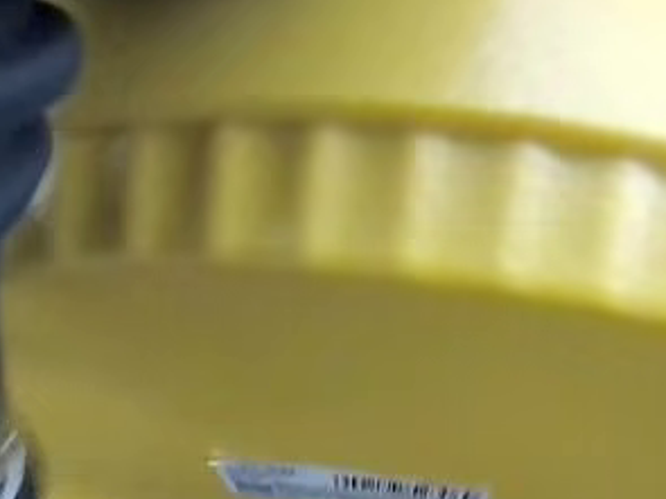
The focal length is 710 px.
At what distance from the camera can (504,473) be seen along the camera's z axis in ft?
0.577

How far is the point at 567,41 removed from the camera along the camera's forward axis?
7.9cm

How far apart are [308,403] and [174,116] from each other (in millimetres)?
91

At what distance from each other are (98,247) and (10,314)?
2.9 cm

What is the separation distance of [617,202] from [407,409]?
8.7 cm

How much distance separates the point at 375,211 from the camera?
8.4 cm

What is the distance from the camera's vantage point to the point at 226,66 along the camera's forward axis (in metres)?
0.080

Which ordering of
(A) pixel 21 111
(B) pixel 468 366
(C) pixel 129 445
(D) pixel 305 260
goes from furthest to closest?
(C) pixel 129 445 > (B) pixel 468 366 > (D) pixel 305 260 > (A) pixel 21 111

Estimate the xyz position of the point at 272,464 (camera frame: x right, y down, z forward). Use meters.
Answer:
(-0.017, 0.059, 0.195)

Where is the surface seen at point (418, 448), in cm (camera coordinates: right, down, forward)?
(1.9, 4.7, 17.3)

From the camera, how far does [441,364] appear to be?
131 mm

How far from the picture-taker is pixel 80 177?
0.308ft

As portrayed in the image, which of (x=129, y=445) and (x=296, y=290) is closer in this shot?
(x=296, y=290)

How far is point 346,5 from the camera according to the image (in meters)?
0.079

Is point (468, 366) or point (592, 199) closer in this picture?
point (592, 199)

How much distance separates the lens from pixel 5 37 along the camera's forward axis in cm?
5.9

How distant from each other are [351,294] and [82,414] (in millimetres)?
101

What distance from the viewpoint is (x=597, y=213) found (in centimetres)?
7.9

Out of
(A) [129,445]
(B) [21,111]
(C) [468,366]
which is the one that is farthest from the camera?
(A) [129,445]

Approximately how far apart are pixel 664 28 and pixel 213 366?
9.3 centimetres

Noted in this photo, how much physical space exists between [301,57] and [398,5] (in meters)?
0.012

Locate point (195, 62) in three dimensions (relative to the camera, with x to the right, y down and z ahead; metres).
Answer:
(-0.016, -0.022, 0.081)
